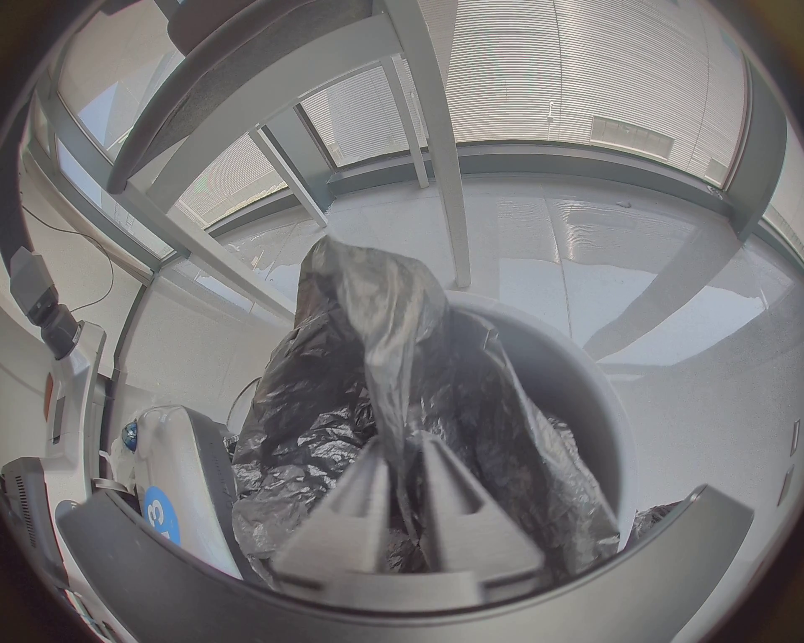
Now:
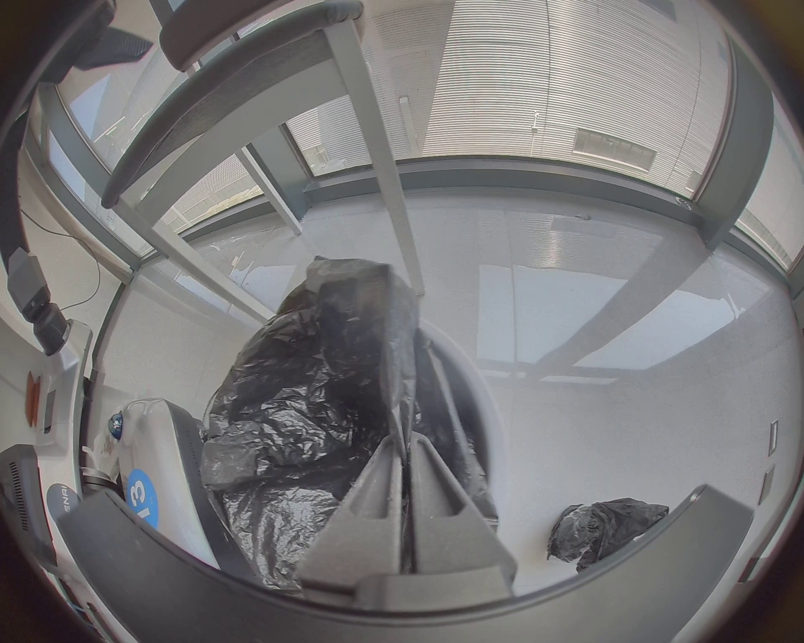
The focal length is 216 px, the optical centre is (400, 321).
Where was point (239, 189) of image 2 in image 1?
[257, 185]
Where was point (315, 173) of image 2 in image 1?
[338, 164]
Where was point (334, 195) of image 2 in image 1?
[357, 186]
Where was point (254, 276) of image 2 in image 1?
[276, 274]
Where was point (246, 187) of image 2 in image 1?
[264, 183]
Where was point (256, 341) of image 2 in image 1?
[301, 337]
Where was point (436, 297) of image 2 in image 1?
[477, 289]
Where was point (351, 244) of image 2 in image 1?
[379, 235]
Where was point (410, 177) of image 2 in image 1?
[437, 165]
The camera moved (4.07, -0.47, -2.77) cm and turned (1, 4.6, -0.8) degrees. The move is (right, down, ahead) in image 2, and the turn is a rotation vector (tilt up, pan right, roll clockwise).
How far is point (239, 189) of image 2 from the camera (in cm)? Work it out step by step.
Same point in image 1: (257, 185)
Lens distortion: too large to triangulate
Depth by eye ≈ 74.8 cm
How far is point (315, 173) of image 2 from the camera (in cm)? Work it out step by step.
Same point in image 1: (338, 164)
Lens distortion: too large to triangulate
Depth by eye ≈ 67.4 cm
